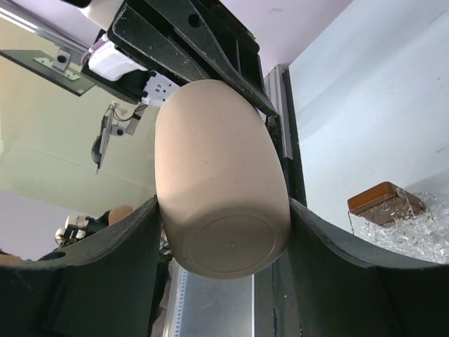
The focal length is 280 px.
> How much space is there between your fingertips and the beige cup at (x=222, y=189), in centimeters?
4.1 centimeters.
